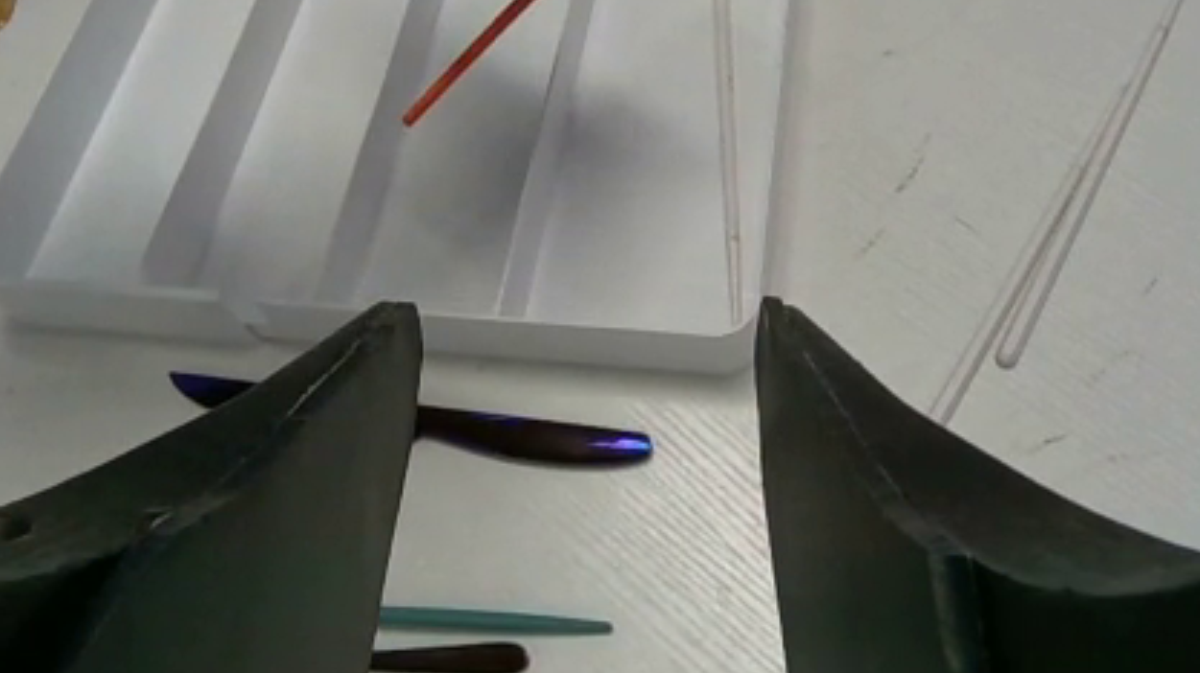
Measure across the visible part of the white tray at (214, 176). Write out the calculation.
Physical span ≈ 36.1 cm
Edge pixels: (55, 72), (779, 116)
Span in pixels = √((779 − 55)² + (116 − 72)²) = 725 px
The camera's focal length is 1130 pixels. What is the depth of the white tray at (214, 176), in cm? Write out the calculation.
Depth = focal length × physical span ÷ span in pixels = 1130 × 36.1 ÷ 725 = 56.3 cm
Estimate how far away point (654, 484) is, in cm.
43.3
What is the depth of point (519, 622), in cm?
41.2
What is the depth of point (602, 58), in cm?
54.7
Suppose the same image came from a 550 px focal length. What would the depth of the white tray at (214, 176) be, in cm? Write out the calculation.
Depth = focal length × physical span ÷ span in pixels = 550 × 36.1 ÷ 725 = 27.4 cm
